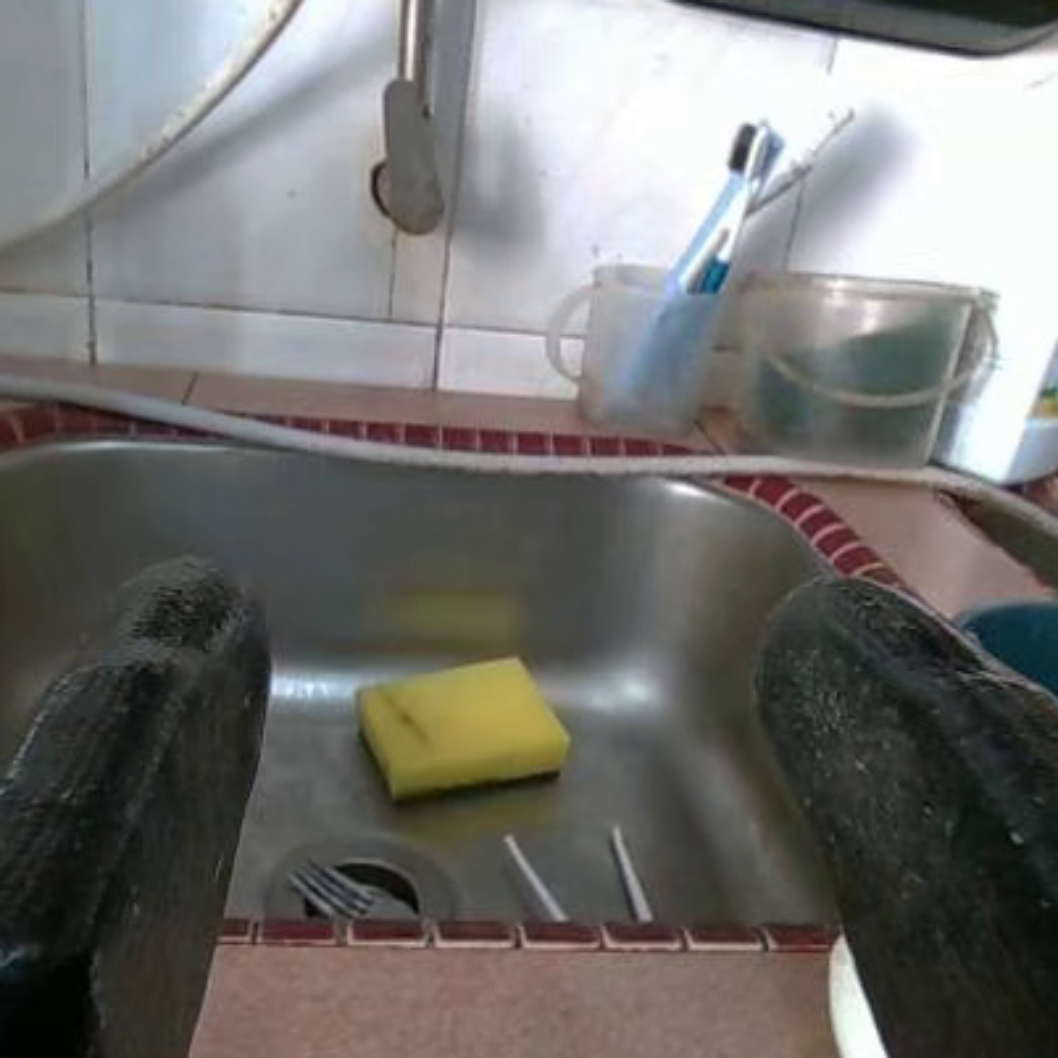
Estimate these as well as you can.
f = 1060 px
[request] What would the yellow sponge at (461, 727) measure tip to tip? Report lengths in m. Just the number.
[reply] 0.100
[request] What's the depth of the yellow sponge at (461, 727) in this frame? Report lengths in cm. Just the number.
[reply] 53.9
